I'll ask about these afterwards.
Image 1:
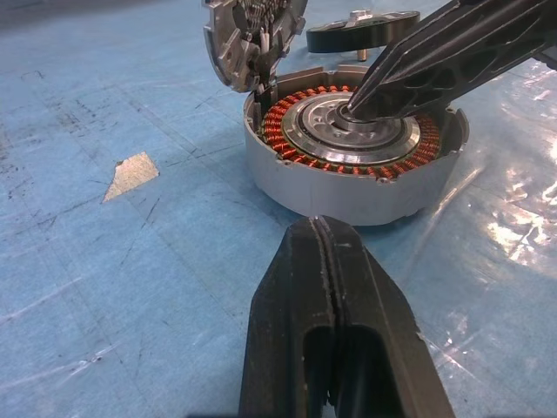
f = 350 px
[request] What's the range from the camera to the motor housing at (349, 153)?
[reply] 13 centimetres.
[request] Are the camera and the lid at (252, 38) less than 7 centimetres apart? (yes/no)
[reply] No.
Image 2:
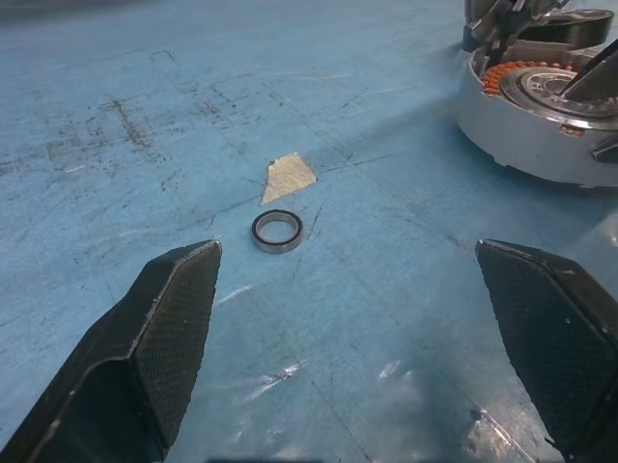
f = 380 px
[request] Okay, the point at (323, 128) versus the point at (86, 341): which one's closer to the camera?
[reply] The point at (86, 341).
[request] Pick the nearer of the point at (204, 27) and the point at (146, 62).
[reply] The point at (146, 62).
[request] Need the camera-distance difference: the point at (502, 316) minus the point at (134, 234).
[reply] -6 centimetres.
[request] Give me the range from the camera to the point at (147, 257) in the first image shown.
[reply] 13 centimetres.
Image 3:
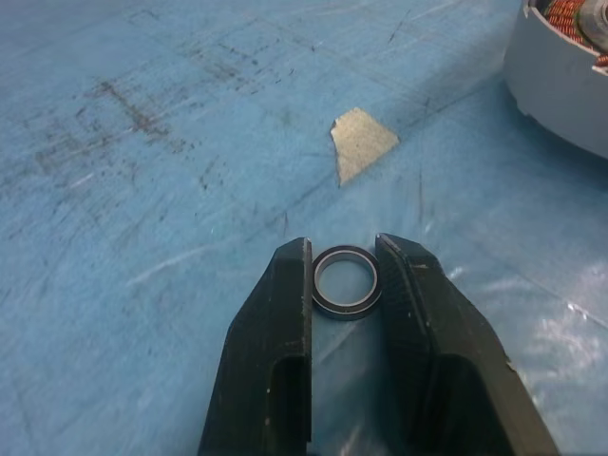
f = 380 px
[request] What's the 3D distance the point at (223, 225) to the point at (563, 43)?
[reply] 11 centimetres.
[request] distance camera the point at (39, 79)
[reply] 18 centimetres.
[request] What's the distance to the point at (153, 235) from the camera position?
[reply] 12 centimetres.
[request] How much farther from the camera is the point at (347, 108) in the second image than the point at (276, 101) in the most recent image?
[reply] 7 centimetres.
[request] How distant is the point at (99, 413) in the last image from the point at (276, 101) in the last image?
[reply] 12 centimetres.
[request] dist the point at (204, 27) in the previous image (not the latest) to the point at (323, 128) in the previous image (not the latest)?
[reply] 17 centimetres.
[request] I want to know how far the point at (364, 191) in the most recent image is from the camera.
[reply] 12 centimetres.
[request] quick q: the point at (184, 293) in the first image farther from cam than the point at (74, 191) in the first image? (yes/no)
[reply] No.
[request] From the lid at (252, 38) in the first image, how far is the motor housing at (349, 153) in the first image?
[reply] 6 centimetres.
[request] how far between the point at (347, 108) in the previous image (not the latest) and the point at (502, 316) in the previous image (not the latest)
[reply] 16 centimetres.
